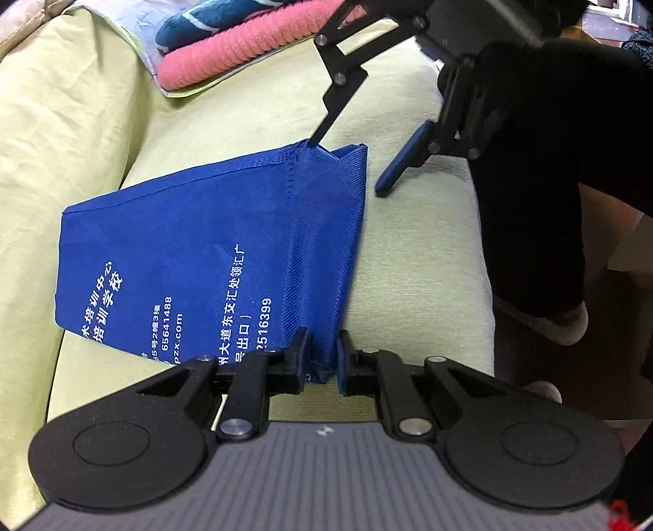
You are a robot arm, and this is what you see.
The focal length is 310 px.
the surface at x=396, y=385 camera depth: 77 millimetres
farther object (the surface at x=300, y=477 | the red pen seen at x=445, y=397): No red pen in this image
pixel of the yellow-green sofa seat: x=420, y=253
